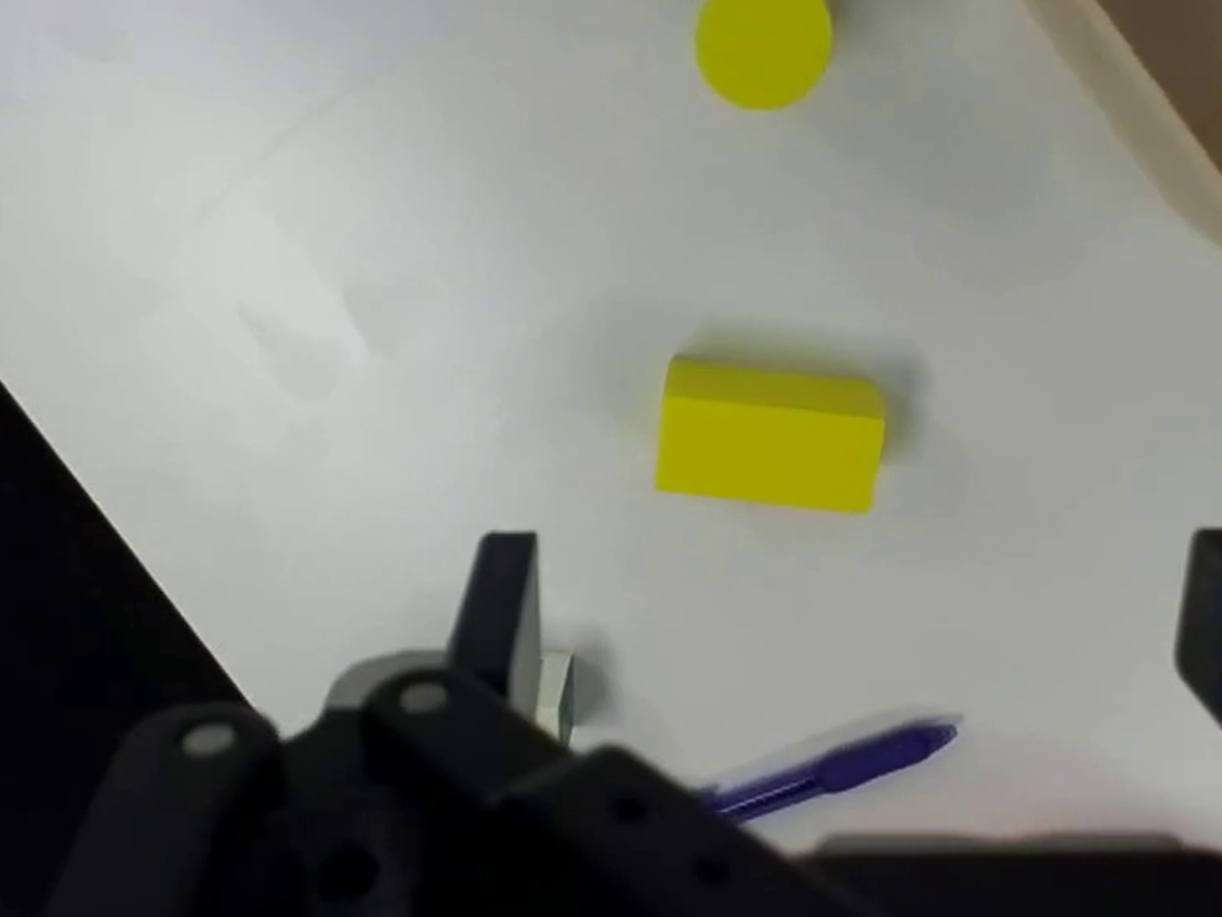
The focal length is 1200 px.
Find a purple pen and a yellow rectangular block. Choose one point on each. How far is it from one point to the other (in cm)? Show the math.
Purple pen: at (891, 751), depth: about 38.3 cm
Yellow rectangular block: at (767, 431), depth: about 31.9 cm
Gap in the image plane: about 11.3 cm
Depth gap = 38.3 - 31.9 = 6.4 cm
Straight-line distance = sqrt(gap in the image plane^2 + depth gap^2) = sqrt(11.3^2 + 6.4^2) = 13.0 cm
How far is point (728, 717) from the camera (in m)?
0.389
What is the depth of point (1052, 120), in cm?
31.0
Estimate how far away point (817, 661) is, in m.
0.378
